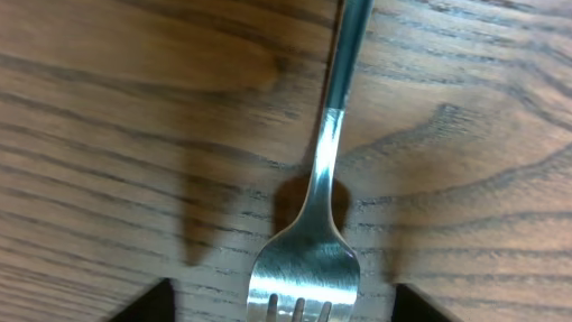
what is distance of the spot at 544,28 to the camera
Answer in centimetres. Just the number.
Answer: 6.9
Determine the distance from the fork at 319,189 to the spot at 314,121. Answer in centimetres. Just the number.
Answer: 1.5
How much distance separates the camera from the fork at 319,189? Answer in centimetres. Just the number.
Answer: 8.3
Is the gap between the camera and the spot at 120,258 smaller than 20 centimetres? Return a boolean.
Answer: True
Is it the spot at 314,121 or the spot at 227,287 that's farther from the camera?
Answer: spot at 227,287
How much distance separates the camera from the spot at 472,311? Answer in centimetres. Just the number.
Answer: 10.4
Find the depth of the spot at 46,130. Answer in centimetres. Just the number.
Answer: 8.7
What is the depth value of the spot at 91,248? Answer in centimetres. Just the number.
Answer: 10.3
